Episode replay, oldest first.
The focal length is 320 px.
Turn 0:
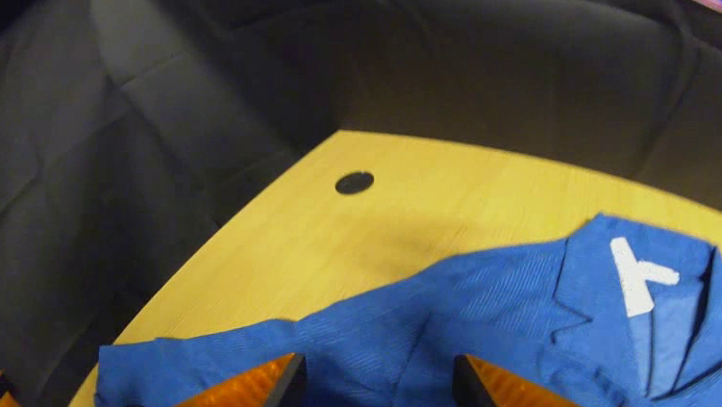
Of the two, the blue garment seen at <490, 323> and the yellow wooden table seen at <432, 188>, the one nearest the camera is the blue garment.
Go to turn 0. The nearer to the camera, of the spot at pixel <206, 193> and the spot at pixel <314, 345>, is the spot at pixel <314, 345>.
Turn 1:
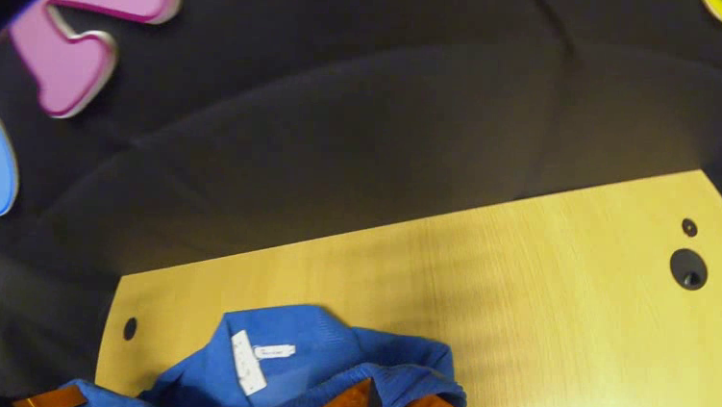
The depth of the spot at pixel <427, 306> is 27.8 centimetres.
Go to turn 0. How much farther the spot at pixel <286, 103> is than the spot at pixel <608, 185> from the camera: 23.9 centimetres.
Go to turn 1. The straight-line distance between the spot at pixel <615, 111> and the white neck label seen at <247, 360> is 46.9 centimetres.
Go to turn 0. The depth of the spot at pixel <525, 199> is 31.4 centimetres.
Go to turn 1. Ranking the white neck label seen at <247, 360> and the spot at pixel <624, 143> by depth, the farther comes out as the white neck label seen at <247, 360>.
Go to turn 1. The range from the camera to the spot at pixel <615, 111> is 18.5 centimetres.
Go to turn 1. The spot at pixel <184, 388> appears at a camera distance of 28.8 centimetres.
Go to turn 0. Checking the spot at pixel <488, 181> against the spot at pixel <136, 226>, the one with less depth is the spot at pixel <488, 181>.
